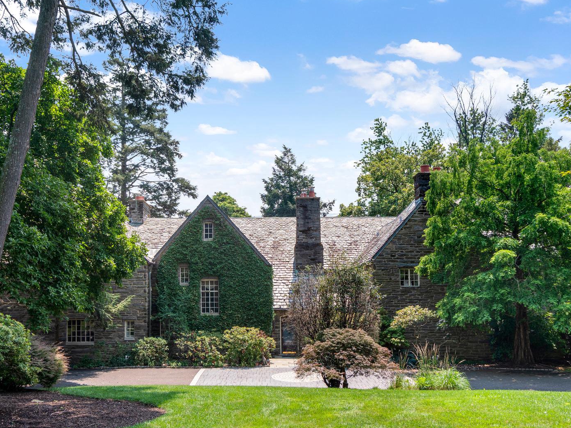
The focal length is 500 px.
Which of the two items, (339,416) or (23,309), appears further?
(23,309)

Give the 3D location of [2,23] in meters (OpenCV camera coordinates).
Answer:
(-7.57, -5.10, 13.66)

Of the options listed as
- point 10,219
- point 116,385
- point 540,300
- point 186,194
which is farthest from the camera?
point 186,194

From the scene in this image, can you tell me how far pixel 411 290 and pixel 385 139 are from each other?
23.7 meters

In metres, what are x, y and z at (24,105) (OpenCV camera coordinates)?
(-5.84, -2.45, 11.47)

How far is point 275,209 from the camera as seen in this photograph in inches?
2212

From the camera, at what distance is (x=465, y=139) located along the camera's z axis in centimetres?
3884

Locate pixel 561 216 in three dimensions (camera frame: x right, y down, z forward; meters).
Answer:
(10.36, 0.07, 18.54)

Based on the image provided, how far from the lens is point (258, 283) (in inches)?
941

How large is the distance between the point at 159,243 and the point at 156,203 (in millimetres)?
21316

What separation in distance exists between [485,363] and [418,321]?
11.0ft

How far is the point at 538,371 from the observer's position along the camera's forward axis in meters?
19.8

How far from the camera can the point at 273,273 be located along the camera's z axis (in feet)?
81.7

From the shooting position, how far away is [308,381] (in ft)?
52.9

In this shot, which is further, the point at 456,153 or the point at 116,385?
the point at 456,153

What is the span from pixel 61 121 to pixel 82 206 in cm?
292

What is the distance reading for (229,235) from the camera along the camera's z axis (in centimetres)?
2431

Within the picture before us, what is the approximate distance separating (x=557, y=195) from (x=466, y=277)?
516 centimetres

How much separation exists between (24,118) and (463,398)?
37.6 feet

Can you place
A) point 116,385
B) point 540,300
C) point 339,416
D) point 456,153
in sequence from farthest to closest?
point 456,153 → point 540,300 → point 116,385 → point 339,416

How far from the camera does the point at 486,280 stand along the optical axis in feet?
61.3

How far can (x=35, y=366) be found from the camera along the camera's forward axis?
10.3 m

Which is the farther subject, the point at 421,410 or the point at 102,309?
the point at 102,309
